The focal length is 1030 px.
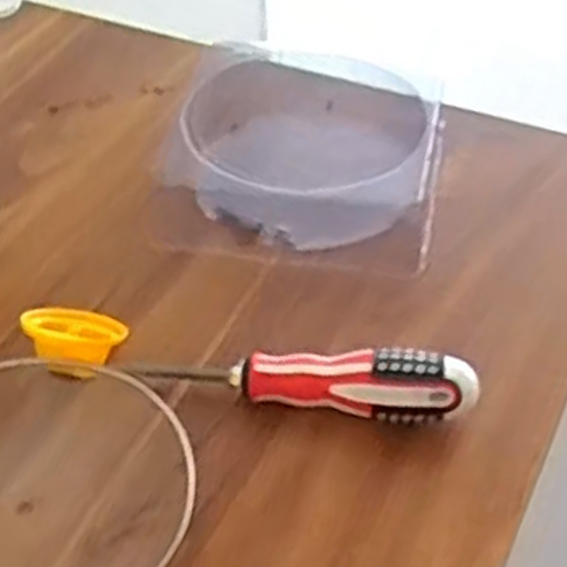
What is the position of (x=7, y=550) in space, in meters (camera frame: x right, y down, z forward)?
(-0.128, 0.123, 0.473)

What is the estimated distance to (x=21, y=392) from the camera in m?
0.527

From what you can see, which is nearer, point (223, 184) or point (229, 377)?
point (229, 377)

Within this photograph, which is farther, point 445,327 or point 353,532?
point 445,327

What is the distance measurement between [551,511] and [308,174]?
110.0cm

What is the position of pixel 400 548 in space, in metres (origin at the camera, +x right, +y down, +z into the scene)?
(0.053, 0.122, 0.482)

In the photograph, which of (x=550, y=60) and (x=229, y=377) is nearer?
(x=229, y=377)

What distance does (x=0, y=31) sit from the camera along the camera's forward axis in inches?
33.79

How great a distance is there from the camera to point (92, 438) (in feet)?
1.676

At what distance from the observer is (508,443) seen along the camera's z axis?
52.3 centimetres

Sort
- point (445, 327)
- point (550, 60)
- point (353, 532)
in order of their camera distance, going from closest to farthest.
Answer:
point (353, 532) → point (445, 327) → point (550, 60)

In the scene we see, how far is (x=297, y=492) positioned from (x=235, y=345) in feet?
0.353

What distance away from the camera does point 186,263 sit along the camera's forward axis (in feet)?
2.011

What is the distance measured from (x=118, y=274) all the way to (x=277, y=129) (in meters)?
0.161

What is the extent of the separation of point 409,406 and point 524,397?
7.1cm

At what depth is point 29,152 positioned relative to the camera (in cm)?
71.0

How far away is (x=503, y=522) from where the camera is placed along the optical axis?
0.494 meters

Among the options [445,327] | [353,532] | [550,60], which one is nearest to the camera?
[353,532]

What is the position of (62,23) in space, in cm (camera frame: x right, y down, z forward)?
(-18.7, -21.9, 85.6)

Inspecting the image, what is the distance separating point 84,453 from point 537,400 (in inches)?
9.10

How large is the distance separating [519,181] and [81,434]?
0.333m

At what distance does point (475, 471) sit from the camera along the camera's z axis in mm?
510

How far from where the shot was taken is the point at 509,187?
0.674 m
